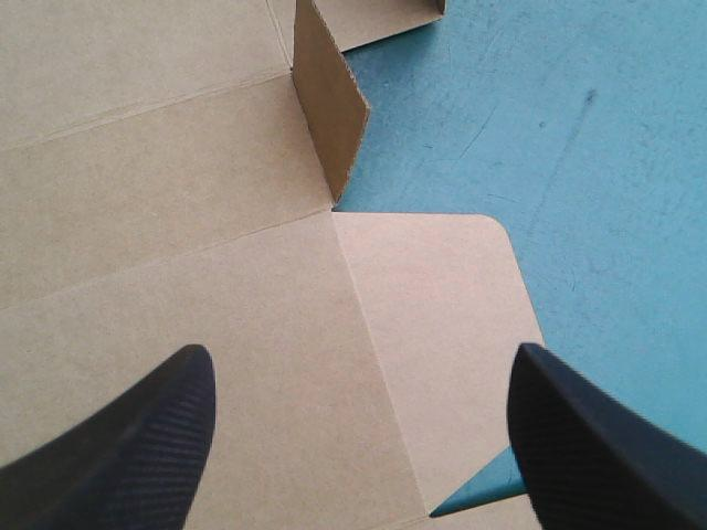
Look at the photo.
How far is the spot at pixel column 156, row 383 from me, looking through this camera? 99 millimeters.
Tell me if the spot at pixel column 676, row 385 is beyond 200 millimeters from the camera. Yes.
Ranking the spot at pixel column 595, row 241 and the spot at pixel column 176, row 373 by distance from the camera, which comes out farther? The spot at pixel column 595, row 241.
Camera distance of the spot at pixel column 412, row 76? 350 millimeters.
